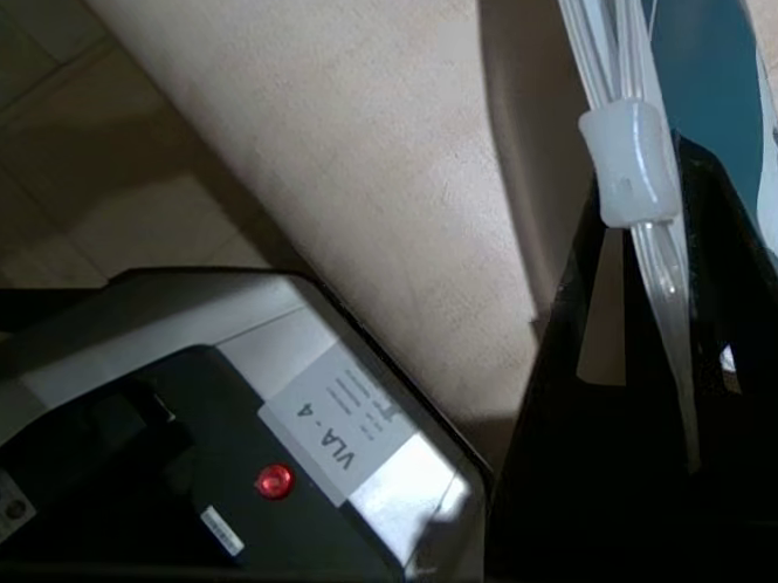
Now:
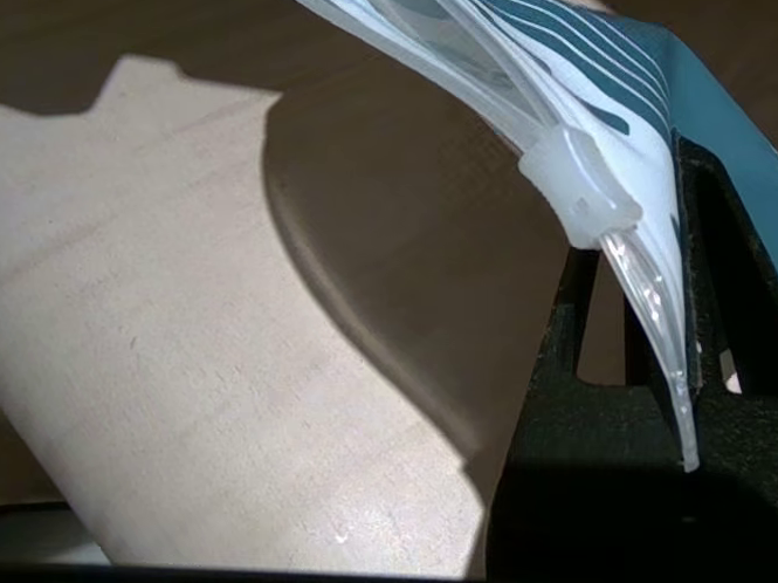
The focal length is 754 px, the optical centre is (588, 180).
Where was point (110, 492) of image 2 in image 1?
[259, 124]
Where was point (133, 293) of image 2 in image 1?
out of view
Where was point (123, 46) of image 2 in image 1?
out of view
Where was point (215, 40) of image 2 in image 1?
out of view
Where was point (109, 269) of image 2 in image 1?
out of view
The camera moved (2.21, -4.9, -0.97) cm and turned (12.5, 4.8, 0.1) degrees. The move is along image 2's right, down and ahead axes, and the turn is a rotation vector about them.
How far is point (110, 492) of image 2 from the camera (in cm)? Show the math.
Same point in image 1: (259, 124)
Lens distortion: small
With the camera's turn undone = (259, 124) rotated by (-12.5, -4.8, -0.1) degrees = (178, 291)
Disparity in y = 291 − 492 = -201 px
Pixels from centre = 291 − 180 = 111 px
Depth = (focal length × move down − pixels from centre × move ahead) ÷ disparity = (754 × (-4.9) − 111 × (-0.97)) ÷ (-201) = (-3694.6 − (-107.67)) ÷ (-201) = -3586.93 ÷ (-201) = 17.8 cm
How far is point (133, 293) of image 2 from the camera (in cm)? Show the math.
Same point in image 1: out of view, so can't triangulate
Depth ≈ 19.1 cm
